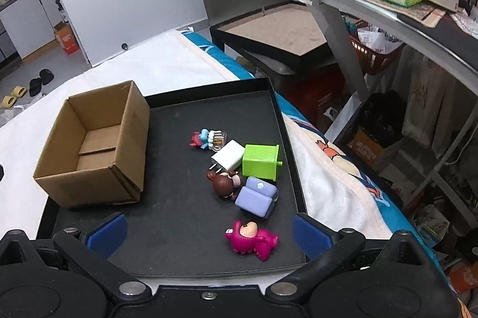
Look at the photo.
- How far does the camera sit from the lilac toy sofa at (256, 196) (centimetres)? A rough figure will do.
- approx. 31 cm
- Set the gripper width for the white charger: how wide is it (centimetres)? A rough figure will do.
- approx. 5 cm
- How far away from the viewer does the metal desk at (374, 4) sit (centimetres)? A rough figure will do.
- approx. 24 cm
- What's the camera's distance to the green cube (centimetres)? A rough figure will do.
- approx. 33 cm
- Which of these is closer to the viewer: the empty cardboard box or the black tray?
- the black tray
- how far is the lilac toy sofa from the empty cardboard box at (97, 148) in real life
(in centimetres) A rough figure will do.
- approx. 31 cm
